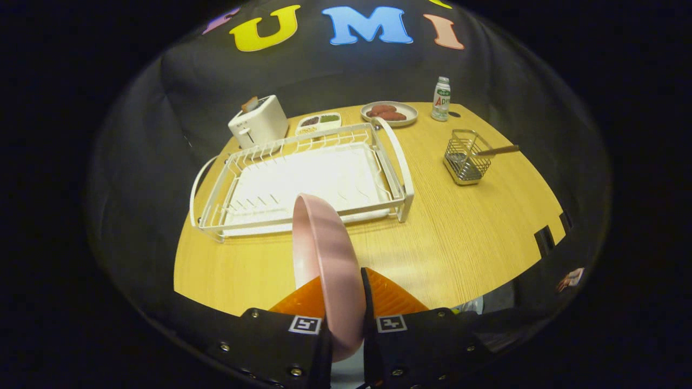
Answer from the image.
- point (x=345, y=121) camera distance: 58 cm
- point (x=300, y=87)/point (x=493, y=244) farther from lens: point (x=300, y=87)
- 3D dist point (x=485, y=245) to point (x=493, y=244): 2 cm
